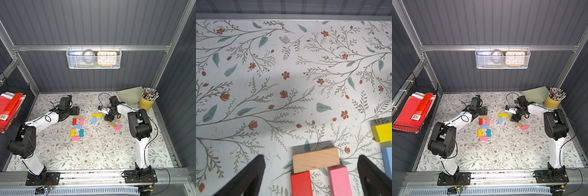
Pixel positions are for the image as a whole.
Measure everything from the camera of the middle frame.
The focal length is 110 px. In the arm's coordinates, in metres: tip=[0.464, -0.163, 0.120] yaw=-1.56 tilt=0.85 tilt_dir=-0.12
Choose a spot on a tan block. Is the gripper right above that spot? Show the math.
Tan block: pixel (315, 159)
Spot straight below the gripper: (303, 151)
Offset right in the picture ≈ 0.021 m
Offset up in the picture ≈ -0.010 m
Picture right, in the arm's axes = (cos(yaw), sin(yaw)) = (cos(-1.56), sin(-1.56)) = (0.011, -1.000)
Picture up, in the arm's axes = (-sin(yaw), cos(yaw)) = (1.000, 0.011)
Move = offset right * picture right + offset up * picture up = 0.021 * (0.011, -1.000) + (-0.010) * (1.000, 0.011) = (-0.010, -0.021) m
New position = tip + move = (0.464, -0.163) + (-0.010, -0.021) = (0.454, -0.184) m
Distance to move = sqrt((-0.010)^2 + (-0.021)^2) = 0.023 m
Lined up (within 0.02 m)? 0.023 >= 0.02, so no
